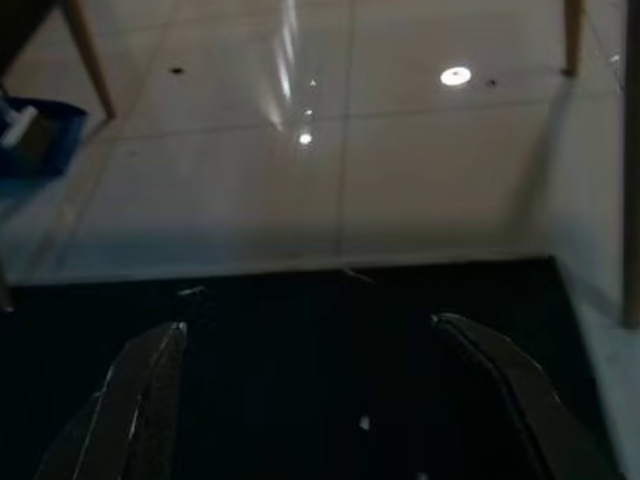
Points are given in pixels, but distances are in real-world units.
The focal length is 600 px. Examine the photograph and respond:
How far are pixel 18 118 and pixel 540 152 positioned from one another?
1115 mm

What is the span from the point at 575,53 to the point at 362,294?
695mm

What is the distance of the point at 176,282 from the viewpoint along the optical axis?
42.25 inches

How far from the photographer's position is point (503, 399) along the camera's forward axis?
8.4 centimetres

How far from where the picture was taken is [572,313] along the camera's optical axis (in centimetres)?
92.8

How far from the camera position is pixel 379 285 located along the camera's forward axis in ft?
3.298

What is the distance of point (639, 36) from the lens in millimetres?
662

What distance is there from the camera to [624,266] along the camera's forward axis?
2.767ft

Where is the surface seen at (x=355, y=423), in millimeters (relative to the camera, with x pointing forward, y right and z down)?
(849, 50, 257)

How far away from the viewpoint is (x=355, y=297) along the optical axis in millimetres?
994

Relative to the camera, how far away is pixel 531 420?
0.080m

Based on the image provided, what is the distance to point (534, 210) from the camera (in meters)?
1.075

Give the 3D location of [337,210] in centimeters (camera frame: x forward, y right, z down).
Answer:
(114.6, 3.3, -5.4)

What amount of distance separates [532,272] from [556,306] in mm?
70

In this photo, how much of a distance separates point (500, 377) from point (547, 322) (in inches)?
35.31

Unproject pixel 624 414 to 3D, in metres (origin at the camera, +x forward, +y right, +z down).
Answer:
(0.819, 0.394, 0.227)

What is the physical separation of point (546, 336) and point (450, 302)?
14.4 centimetres
